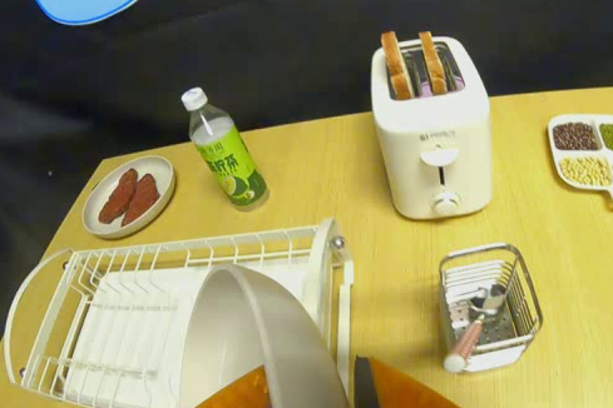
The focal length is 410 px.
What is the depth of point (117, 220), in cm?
61.2
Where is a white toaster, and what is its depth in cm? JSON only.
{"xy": [433, 128], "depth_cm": 37.6}
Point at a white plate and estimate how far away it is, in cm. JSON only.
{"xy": [153, 165], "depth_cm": 69.2}
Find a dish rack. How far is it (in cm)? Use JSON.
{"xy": [103, 362], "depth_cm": 42.4}
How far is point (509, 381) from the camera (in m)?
0.314
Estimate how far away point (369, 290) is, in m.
0.433
